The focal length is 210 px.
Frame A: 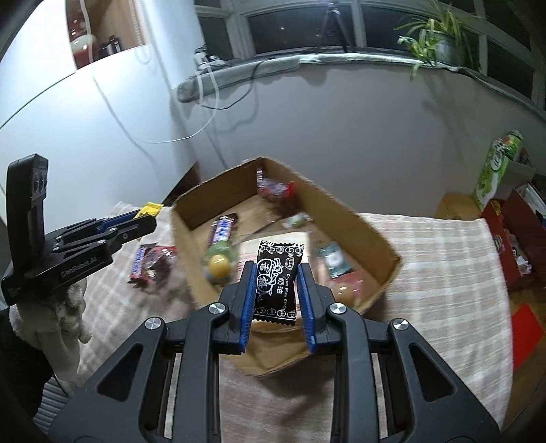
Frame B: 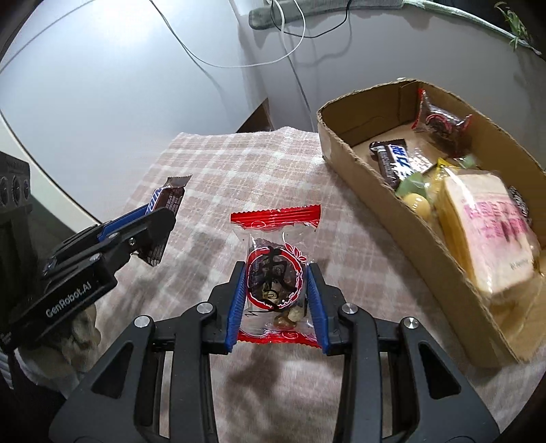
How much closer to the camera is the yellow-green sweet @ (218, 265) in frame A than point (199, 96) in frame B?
18.3 centimeters
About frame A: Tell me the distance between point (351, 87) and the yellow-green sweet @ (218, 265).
53.8 centimeters
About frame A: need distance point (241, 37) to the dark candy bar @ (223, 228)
130.6 centimeters
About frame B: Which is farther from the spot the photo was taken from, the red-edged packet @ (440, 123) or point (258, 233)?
the red-edged packet @ (440, 123)
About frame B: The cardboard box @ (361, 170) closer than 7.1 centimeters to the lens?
no
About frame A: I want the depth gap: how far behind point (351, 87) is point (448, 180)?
8.2 centimeters
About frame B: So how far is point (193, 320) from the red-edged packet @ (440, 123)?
26.0 centimeters
